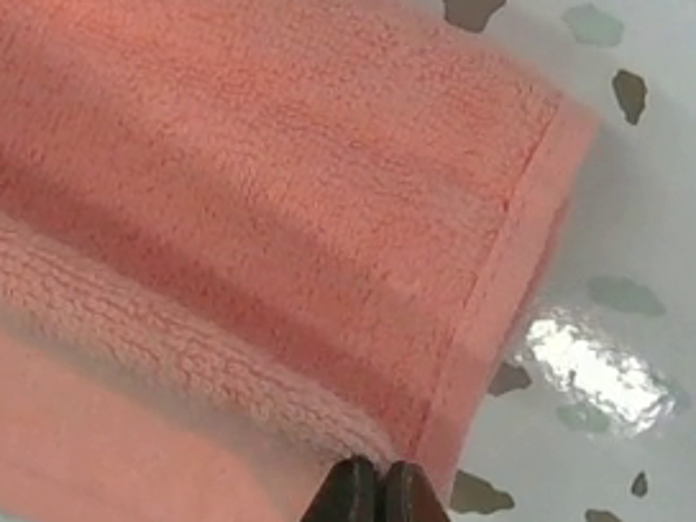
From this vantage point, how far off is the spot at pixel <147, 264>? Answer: Approximately 18.6 cm.
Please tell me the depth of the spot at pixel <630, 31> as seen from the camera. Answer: Estimated at 19.0 cm.
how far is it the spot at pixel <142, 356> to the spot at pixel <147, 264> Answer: Around 4.4 cm, point to point.
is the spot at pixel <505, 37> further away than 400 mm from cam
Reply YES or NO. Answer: NO
